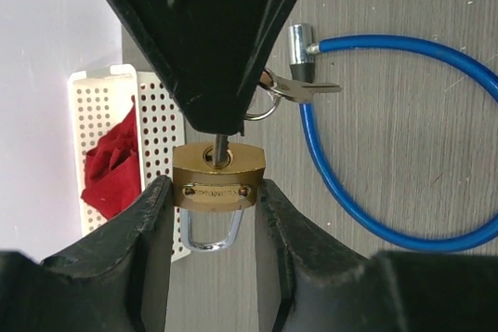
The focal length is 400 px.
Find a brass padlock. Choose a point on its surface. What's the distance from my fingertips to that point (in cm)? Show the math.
Where the fingertips would meet: at (209, 187), depth ≈ 14.9 cm
Brass padlock: at (217, 190), depth ≈ 12.9 cm
Ahead = object depth - fingertip depth = 12.9 - 14.9 = -2.0 cm
Right of the fingertips ≈ 0.3 cm
Down from the fingertips ≈ -0.2 cm
Straight-line distance = √(ahead² + right² + down²) = √((-2.0)² + 0.3² + (-0.2)²) = 2.0 cm
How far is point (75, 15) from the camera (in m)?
0.661
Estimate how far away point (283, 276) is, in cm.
8.2
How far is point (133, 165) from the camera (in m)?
0.547
